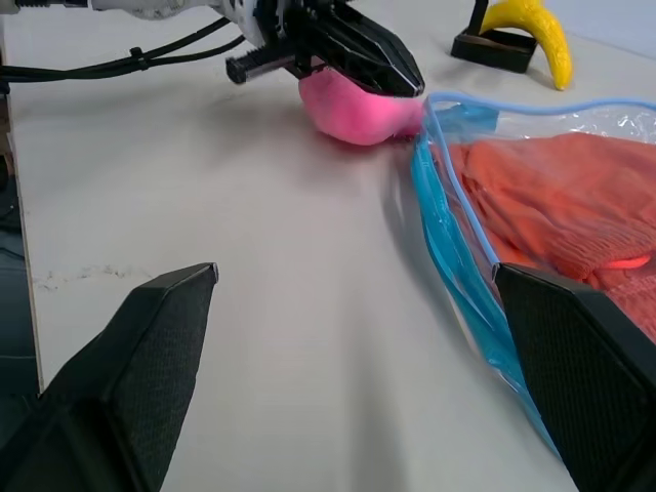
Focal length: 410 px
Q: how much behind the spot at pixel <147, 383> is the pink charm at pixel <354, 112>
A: Depth difference is 19.2 cm.
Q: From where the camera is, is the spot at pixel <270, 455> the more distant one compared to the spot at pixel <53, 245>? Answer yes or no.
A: No.
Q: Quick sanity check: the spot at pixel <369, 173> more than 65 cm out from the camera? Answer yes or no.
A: No.
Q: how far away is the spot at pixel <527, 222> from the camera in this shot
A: I'd say 21.2 cm.
